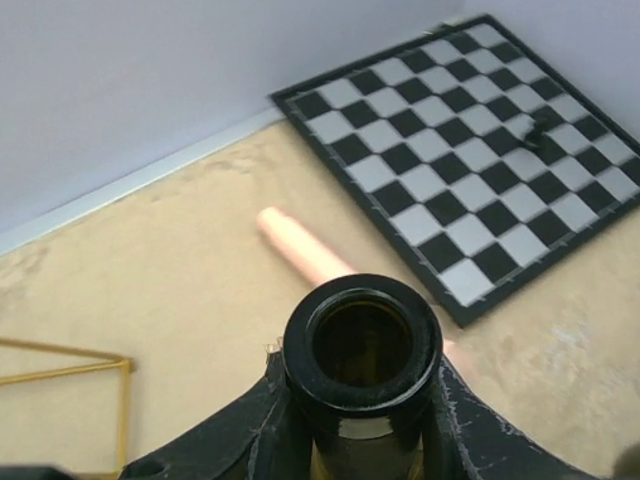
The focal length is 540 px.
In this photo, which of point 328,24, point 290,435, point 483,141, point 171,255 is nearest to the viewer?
point 290,435

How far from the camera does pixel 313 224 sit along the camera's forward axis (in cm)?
51.9

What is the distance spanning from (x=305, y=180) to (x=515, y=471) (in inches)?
19.34

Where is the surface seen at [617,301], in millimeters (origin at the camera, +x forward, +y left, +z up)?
(473, -280, -57)

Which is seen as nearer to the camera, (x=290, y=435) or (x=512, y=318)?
(x=290, y=435)

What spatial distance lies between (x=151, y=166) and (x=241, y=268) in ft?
0.485

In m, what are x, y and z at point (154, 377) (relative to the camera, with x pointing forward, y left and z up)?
(0.440, 0.128, -0.108)

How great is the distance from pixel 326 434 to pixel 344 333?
0.020 m

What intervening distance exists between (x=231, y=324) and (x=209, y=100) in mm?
236

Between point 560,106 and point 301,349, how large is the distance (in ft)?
1.912

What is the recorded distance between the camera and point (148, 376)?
440 mm

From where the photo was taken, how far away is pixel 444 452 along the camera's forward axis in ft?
0.255

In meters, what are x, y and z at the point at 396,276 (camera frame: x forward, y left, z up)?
(0.485, -0.070, -0.033)

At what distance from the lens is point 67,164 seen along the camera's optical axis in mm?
525

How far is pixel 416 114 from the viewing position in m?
0.572

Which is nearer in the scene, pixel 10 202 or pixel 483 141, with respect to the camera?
pixel 10 202

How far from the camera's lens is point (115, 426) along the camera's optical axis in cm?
41.9

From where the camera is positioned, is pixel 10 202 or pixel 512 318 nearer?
pixel 512 318

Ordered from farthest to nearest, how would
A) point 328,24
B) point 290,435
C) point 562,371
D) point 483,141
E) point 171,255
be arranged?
1. point 328,24
2. point 483,141
3. point 171,255
4. point 562,371
5. point 290,435

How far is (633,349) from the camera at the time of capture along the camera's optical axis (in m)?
0.448

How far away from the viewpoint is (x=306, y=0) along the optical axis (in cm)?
55.4

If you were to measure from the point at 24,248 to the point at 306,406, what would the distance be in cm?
47.5

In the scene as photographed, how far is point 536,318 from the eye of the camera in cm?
46.5
